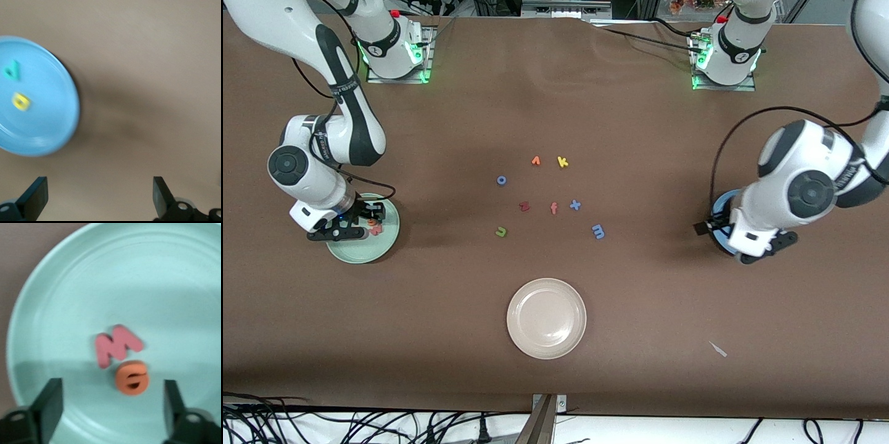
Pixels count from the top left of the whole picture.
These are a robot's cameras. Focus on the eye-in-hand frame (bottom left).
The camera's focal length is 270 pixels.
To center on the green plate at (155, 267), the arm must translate right.
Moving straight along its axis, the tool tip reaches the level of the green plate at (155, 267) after 3 centimetres.
